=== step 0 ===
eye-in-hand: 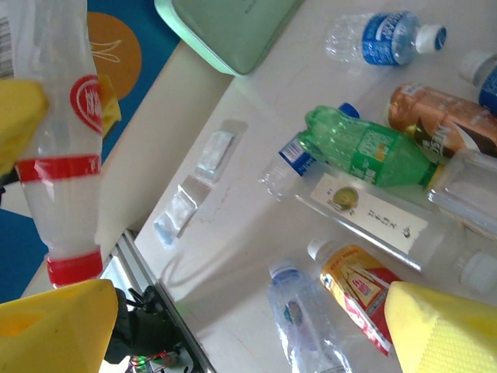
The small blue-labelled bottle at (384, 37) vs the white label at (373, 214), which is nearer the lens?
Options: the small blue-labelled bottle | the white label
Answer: the white label
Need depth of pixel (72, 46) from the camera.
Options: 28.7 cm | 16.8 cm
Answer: 16.8 cm
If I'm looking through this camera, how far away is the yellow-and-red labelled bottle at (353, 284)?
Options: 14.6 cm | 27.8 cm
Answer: 27.8 cm
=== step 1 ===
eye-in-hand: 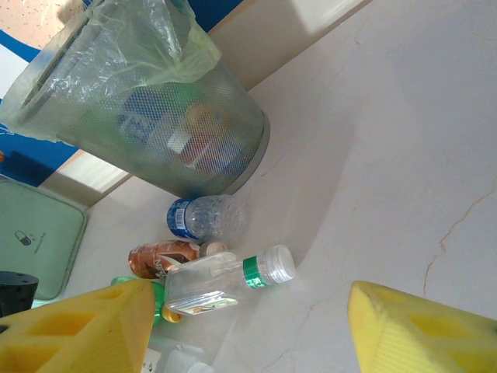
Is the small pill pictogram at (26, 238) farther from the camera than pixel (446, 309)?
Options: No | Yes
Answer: Yes
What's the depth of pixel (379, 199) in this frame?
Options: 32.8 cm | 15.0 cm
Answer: 32.8 cm
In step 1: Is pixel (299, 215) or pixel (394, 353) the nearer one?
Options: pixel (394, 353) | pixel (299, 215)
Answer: pixel (394, 353)
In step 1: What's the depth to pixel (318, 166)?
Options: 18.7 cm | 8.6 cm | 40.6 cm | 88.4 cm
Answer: 40.6 cm
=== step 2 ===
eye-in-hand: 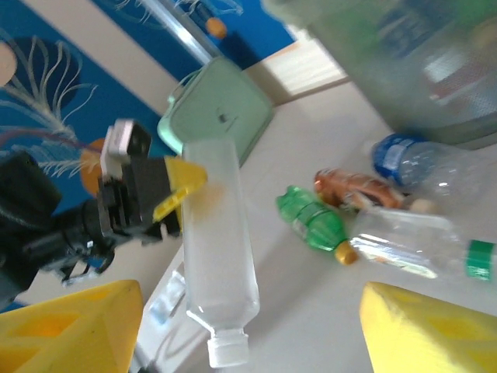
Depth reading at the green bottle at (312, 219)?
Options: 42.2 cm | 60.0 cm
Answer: 42.2 cm
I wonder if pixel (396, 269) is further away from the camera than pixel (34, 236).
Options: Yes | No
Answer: Yes
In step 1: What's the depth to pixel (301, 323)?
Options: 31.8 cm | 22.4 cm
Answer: 31.8 cm
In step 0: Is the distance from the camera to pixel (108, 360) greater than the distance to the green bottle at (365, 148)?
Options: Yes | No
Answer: Yes
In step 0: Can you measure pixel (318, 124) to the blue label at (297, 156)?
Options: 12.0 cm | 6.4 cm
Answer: 6.4 cm
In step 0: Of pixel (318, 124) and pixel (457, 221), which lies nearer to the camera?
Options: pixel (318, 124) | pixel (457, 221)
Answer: pixel (457, 221)
